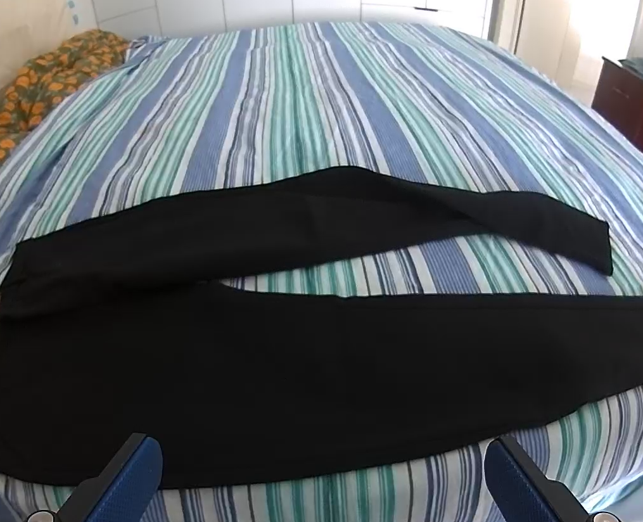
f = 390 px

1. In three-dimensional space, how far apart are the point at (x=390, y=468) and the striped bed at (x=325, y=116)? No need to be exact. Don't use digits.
Sixty-six centimetres
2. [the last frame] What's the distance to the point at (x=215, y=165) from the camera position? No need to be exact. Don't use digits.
Sixty-four centimetres
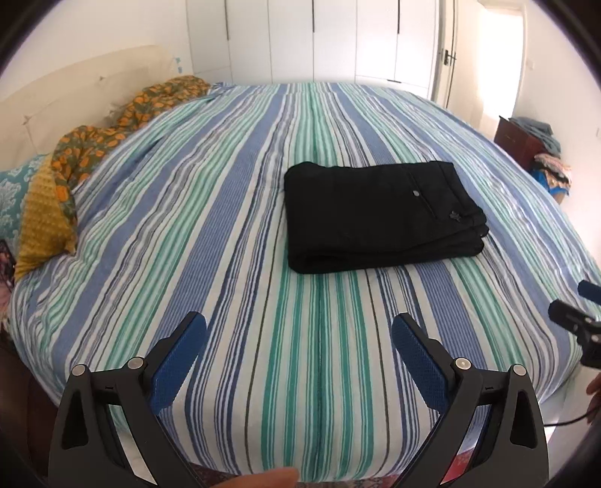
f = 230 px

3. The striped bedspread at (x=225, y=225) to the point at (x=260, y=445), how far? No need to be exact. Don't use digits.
Thirty-two centimetres
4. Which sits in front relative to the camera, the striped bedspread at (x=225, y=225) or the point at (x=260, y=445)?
The point at (x=260, y=445)
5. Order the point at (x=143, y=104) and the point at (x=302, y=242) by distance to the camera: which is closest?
The point at (x=302, y=242)
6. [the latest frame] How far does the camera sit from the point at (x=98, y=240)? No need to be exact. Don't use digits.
Thirty-five centimetres
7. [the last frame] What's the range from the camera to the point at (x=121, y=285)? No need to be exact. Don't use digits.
Twenty-nine centimetres
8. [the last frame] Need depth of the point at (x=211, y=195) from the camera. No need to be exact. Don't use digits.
Forty-three centimetres
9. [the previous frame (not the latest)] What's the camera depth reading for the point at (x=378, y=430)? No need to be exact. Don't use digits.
Twenty-nine centimetres
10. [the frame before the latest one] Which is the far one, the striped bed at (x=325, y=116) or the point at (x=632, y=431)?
The striped bed at (x=325, y=116)
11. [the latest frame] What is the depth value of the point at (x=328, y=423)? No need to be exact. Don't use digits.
Seventeen centimetres
